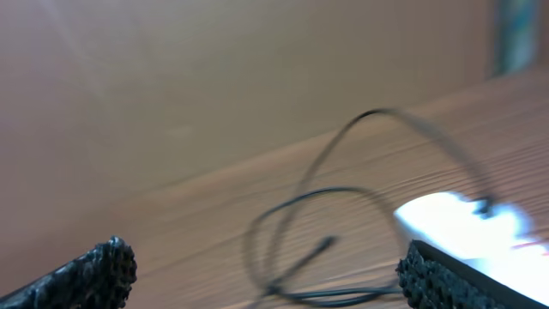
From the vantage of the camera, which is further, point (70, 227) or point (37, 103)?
point (70, 227)

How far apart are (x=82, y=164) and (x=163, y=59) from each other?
31.6cm

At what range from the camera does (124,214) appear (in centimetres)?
62.4

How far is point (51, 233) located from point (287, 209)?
0.63 m

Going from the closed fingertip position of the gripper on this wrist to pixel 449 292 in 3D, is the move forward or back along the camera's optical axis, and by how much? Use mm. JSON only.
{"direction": "back", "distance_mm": 23}

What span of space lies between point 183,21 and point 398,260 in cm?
53.3

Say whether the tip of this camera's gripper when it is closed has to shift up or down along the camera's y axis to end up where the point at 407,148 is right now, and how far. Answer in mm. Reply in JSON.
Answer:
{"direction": "up", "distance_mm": 44}

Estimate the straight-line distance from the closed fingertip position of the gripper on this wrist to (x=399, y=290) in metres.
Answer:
0.22

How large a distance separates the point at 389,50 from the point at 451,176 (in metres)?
0.31

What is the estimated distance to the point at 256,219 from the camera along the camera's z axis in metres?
0.44

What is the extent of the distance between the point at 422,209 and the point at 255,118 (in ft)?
1.29

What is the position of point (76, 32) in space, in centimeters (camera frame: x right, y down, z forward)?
(-37.7, -23.4, 53.2)

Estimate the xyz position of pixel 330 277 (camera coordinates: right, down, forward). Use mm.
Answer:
(63, 134, 299)

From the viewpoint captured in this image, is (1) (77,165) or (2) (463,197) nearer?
(2) (463,197)

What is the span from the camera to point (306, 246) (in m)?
0.35

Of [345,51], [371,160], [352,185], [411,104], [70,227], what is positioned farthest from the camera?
[70,227]

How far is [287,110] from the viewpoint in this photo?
0.61m

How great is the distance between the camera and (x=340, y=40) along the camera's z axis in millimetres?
556

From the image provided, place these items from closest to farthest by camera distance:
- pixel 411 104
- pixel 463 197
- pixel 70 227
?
pixel 463 197 → pixel 411 104 → pixel 70 227

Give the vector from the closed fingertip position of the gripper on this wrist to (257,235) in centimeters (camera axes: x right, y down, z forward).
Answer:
(-2.1, 8.4, 30.8)

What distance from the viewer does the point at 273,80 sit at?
0.58 m

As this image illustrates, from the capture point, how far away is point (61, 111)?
58.8 cm

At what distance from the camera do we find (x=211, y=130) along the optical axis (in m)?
0.62

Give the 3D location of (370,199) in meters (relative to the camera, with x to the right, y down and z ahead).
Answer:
(0.136, 0.064, 0.386)

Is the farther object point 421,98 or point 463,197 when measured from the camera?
point 421,98

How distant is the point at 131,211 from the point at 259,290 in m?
0.43

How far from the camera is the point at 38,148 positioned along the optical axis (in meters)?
0.62
